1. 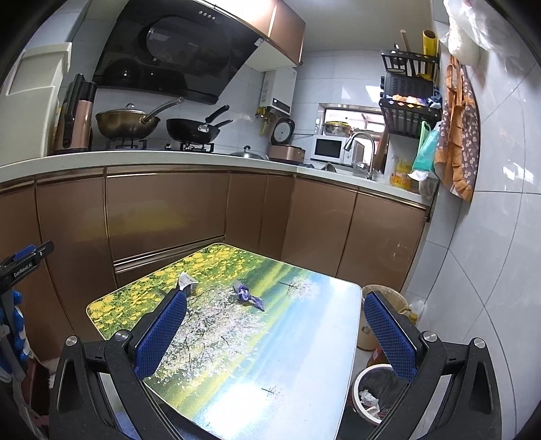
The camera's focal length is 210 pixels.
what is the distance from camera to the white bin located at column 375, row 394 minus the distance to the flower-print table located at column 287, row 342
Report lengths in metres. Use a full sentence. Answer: Measured from the camera, the white bin located at column 375, row 394 sits behind the flower-print table located at column 287, row 342 by 0.120 meters.
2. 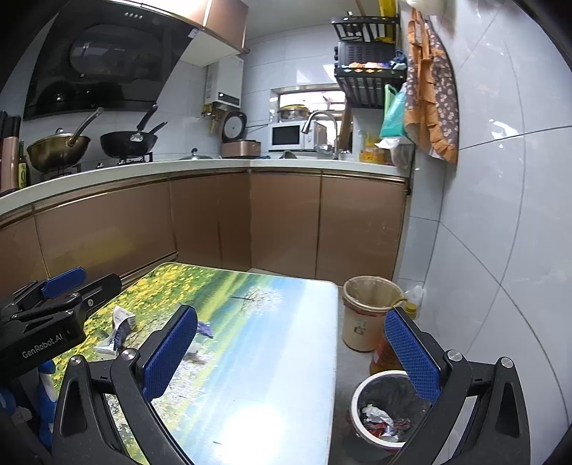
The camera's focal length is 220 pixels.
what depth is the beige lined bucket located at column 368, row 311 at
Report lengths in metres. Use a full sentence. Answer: The estimated depth of the beige lined bucket located at column 368, row 311 from the camera is 0.783 meters.
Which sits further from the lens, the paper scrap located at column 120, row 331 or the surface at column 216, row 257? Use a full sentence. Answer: Ranking the surface at column 216, row 257 and the paper scrap located at column 120, row 331 by depth, the farther comes out as the surface at column 216, row 257.
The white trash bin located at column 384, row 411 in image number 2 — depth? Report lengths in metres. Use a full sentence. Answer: The white trash bin located at column 384, row 411 in image number 2 lies at roughly 0.468 meters from the camera.
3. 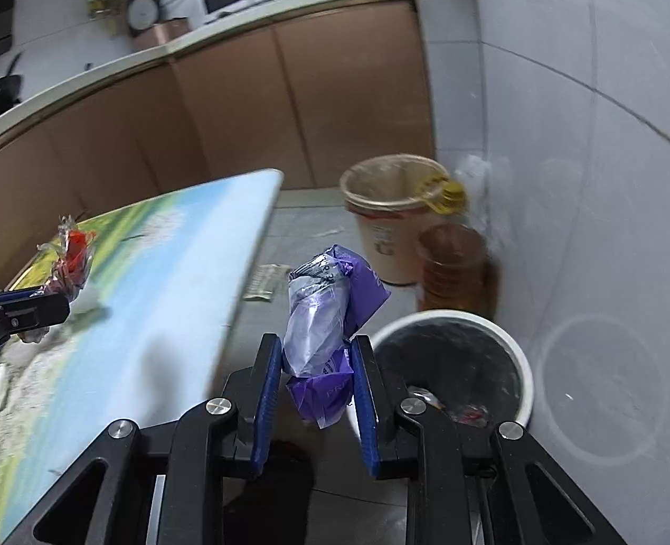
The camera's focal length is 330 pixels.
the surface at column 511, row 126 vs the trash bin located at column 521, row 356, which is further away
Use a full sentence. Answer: Between the surface at column 511, row 126 and the trash bin located at column 521, row 356, the more distant from the lens is the surface at column 511, row 126.
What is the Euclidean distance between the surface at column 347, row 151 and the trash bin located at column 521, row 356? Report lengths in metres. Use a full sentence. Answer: The surface at column 347, row 151 and the trash bin located at column 521, row 356 sit about 0.903 meters from each other.
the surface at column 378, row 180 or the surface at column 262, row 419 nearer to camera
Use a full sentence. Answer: Checking the surface at column 378, row 180 against the surface at column 262, row 419, the one with less depth is the surface at column 262, row 419.
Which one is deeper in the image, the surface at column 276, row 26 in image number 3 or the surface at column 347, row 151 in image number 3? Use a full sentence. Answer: As for the surface at column 347, row 151 in image number 3 and the surface at column 276, row 26 in image number 3, the farther away is the surface at column 347, row 151 in image number 3.
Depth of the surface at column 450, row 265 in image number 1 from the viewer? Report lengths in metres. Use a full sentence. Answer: The surface at column 450, row 265 in image number 1 has a depth from the camera of 0.671 meters.
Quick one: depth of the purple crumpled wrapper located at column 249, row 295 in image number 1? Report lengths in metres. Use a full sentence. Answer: In camera coordinates, the purple crumpled wrapper located at column 249, row 295 in image number 1 has a depth of 0.500 meters.
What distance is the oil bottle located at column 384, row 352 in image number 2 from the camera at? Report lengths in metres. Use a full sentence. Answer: The oil bottle located at column 384, row 352 in image number 2 has a depth from the camera of 0.690 meters.
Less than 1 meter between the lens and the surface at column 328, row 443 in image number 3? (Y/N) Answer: Y
